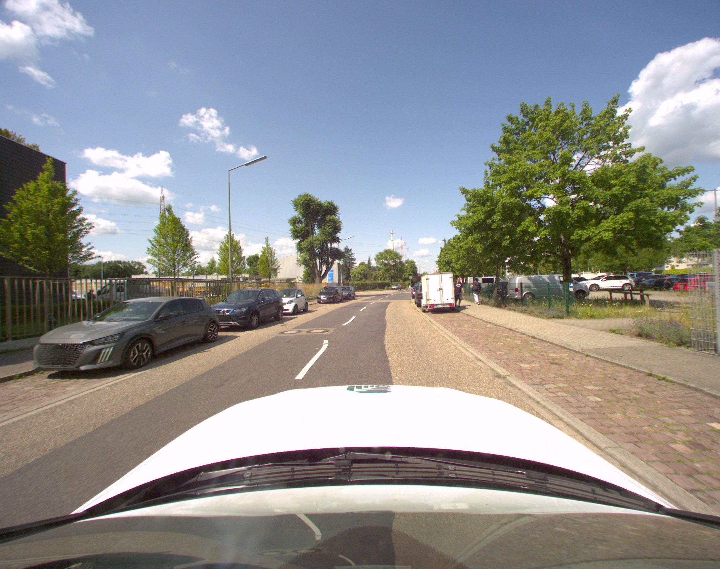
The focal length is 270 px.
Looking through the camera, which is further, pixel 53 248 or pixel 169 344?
pixel 53 248

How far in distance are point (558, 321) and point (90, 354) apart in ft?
40.9

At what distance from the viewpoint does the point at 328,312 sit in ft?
54.8

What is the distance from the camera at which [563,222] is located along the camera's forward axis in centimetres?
1093

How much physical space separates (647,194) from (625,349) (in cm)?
861

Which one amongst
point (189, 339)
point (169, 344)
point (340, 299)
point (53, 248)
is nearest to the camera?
point (169, 344)

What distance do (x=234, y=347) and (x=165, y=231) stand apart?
391 inches

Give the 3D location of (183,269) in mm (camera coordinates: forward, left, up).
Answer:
(14363, 9699, 677)

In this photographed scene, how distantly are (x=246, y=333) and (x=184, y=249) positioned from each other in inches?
291

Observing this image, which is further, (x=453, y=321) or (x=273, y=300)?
(x=273, y=300)

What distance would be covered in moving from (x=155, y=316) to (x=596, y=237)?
1427 centimetres

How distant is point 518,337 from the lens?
7.36 meters

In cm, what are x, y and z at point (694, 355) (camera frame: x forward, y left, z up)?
(475, -580, -126)

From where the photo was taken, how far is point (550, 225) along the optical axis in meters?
11.5

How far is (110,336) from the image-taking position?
5304 millimetres

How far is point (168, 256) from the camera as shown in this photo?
1341 centimetres

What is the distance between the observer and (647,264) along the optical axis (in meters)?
26.6

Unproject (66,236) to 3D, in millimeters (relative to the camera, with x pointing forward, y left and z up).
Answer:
(8980, 9937, 1516)

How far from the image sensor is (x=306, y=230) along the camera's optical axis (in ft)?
117

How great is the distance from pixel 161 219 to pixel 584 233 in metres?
19.0

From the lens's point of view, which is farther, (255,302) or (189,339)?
(255,302)

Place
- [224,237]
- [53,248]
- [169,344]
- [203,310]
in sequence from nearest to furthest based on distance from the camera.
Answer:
1. [169,344]
2. [203,310]
3. [53,248]
4. [224,237]

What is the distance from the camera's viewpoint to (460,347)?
674 cm
